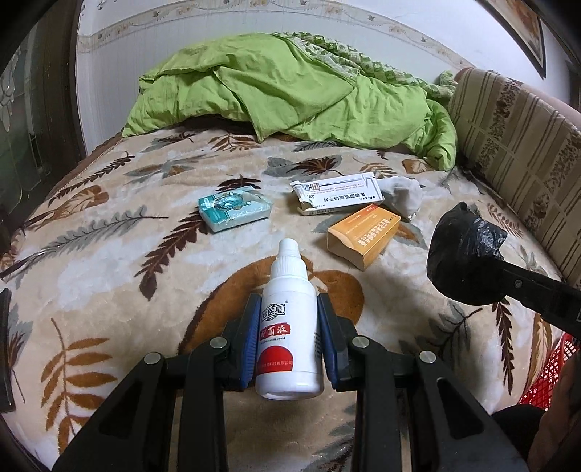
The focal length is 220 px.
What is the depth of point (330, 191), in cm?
28.7
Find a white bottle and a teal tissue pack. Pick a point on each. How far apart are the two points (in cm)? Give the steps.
White bottle: at (289, 369), depth ≈ 7.6 cm
Teal tissue pack: at (231, 208), depth ≈ 23.7 cm
Gap across the image ≈ 10.7 cm
Depth gap = 23.7 - 7.6 = 16.1 cm
Distance = √(gap across the image² + depth gap²) = √(10.7² + 16.1²) = 19.3 cm
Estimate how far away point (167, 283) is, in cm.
17.1
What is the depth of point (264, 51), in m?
0.42
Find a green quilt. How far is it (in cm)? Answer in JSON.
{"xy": [303, 85], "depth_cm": 47.7}
